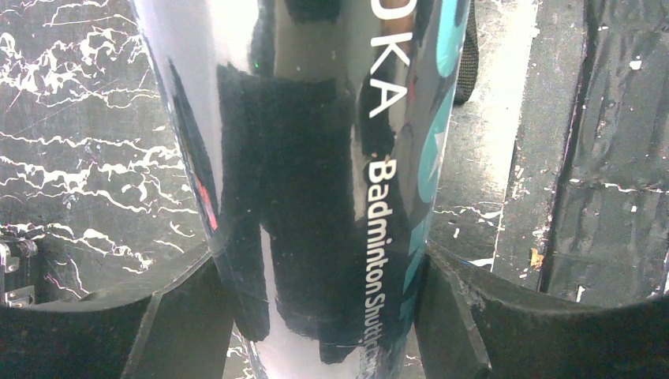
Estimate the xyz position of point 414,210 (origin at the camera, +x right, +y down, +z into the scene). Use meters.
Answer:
(0.019, 0.004, 0.077)

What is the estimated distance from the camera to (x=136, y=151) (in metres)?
0.32

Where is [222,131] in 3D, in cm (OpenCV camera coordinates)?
(-1.9, -1.1, 6.1)

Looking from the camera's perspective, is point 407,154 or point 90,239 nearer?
point 407,154

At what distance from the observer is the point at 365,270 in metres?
0.08

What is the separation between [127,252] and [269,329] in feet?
0.97

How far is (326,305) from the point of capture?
0.08 m

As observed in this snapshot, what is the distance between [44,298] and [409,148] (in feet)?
1.49

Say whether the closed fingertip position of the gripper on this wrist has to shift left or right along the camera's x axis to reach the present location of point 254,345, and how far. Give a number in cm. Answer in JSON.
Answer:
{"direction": "left", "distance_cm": 2.1}

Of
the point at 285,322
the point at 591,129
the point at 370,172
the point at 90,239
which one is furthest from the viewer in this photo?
the point at 90,239

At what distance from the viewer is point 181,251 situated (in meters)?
0.31

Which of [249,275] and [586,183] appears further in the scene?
[586,183]

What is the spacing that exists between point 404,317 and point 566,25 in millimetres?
232

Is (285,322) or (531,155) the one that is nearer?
(285,322)

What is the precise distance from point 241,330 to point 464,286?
69mm

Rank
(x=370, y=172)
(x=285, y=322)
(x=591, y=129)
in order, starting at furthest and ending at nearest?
1. (x=591, y=129)
2. (x=285, y=322)
3. (x=370, y=172)

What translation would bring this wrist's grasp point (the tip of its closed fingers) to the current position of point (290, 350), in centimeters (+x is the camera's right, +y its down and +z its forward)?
(-0.8, 2.7, -5.3)

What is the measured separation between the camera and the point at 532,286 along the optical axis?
0.779 feet

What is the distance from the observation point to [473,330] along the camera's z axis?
0.249 ft

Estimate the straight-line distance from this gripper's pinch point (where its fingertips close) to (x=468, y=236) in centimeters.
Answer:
13.8

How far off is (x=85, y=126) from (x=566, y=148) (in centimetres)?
41.5

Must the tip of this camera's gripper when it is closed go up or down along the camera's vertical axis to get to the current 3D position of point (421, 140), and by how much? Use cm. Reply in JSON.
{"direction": "up", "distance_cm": 2.8}

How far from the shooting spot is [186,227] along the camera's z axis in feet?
1.01

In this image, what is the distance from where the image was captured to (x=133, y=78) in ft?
1.04

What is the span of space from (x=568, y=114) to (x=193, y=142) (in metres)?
0.25

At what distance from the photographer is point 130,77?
0.32m

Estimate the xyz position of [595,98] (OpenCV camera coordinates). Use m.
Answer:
(0.174, -0.062, 0.220)
